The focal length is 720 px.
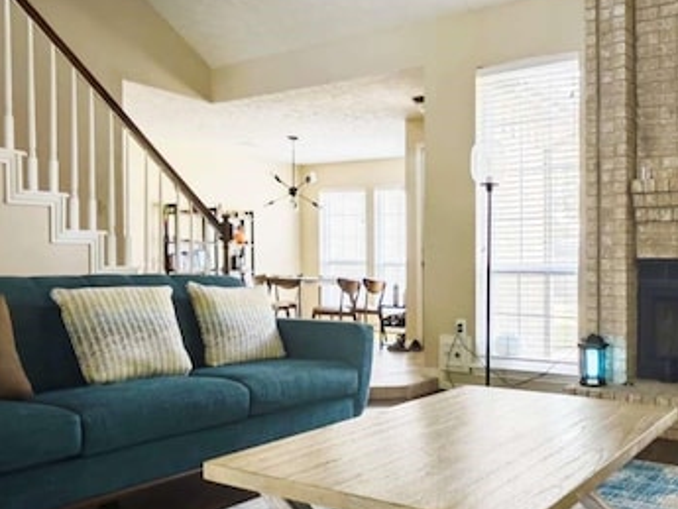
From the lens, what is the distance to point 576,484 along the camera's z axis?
151 cm

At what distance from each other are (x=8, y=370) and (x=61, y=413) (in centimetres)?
35

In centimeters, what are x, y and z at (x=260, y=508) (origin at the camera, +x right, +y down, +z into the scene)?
(-28, 91, 261)

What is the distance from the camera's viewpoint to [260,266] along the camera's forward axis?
988 cm

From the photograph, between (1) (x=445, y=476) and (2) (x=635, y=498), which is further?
(2) (x=635, y=498)

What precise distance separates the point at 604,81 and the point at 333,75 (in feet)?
7.10

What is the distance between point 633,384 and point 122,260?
3.11 meters

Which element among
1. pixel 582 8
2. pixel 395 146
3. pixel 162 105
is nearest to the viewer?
pixel 582 8

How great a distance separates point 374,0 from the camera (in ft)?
6.58

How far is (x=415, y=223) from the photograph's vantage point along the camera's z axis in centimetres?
696

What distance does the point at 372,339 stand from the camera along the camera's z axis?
3.54 meters

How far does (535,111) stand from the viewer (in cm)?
440

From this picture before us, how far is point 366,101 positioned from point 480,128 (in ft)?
5.35

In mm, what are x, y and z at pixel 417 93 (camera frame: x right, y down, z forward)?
(623, -1250, 5679)

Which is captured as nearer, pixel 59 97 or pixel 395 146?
pixel 59 97

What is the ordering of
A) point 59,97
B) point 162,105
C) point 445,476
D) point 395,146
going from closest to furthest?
point 445,476
point 59,97
point 162,105
point 395,146

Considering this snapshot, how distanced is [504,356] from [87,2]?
3648mm

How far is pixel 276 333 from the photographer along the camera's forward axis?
360 cm

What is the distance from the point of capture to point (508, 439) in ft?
6.27

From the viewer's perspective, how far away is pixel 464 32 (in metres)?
4.69

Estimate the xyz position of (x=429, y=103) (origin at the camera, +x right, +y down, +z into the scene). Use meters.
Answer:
(0.61, -1.01, 4.86)

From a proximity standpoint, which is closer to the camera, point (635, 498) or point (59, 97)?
point (635, 498)

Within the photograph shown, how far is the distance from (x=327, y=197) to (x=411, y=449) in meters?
8.37
